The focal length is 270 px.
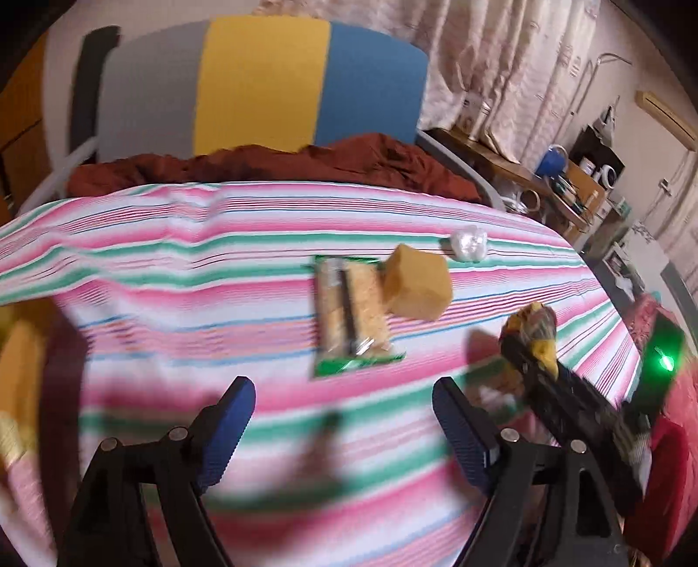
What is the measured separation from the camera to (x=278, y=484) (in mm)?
128

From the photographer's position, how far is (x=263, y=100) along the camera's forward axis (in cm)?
59.1

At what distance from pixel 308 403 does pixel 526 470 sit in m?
0.137

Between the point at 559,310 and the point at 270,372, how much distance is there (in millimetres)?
414

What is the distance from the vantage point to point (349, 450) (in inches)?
6.00

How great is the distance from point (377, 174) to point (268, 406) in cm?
41.5

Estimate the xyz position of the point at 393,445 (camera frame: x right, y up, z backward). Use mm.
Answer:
(34, -94, -160)

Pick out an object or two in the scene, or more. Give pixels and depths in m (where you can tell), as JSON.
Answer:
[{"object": "blue mug", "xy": [554, 158]}, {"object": "striped cloth", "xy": [174, 271], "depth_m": 0.206}, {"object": "tan sponge block", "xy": [416, 286], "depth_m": 0.214}, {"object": "rust-red cloth", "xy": [271, 168], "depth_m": 0.332}]

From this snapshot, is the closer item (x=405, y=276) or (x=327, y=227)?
(x=405, y=276)

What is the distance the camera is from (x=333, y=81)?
1.991 ft

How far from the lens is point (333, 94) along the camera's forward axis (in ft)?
2.091

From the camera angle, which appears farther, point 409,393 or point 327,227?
point 327,227

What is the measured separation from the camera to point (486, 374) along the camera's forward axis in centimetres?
21.5

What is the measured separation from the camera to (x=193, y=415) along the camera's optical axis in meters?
0.137

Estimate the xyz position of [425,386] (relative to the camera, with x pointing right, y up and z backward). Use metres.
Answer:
(0.064, -0.063, -0.194)

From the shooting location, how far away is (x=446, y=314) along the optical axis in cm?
24.9

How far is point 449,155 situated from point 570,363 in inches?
27.94

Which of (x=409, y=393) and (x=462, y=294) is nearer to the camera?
(x=409, y=393)
